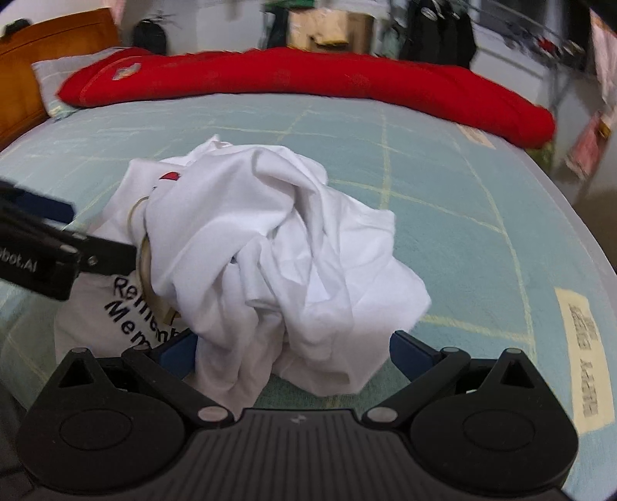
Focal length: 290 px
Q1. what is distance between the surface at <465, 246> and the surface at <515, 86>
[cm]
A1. It comes to 246.9 cm.

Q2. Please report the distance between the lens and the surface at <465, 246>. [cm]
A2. Roughly 23.4 cm.

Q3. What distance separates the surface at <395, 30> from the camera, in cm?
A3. That's 126.2 cm.

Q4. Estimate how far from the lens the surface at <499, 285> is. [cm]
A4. About 20.3 cm from the camera.

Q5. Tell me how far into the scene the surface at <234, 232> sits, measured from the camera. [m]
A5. Estimated at 0.105 m.

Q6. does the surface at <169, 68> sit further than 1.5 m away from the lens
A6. no

